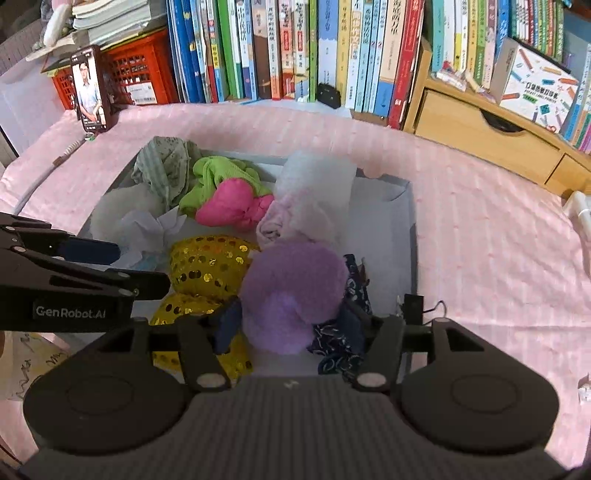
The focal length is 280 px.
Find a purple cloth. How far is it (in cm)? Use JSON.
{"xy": [294, 284], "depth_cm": 15.4}
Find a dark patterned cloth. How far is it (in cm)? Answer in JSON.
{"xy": [339, 357], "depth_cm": 16.3}
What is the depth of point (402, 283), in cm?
19.5
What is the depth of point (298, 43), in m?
0.318
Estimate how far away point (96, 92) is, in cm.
32.6
